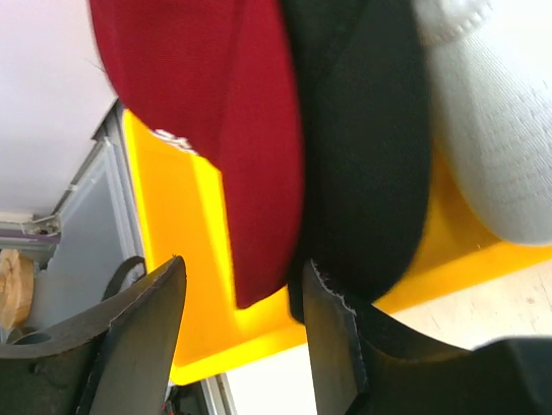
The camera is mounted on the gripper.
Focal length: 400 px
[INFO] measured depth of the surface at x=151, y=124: 19.1 centimeters
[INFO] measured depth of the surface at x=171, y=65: 16.7 centimeters
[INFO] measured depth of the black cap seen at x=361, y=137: 12.5 centimeters
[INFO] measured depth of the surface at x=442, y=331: 21.7 centimeters
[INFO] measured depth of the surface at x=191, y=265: 32.1 centimeters
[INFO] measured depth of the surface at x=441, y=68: 15.6 centimeters
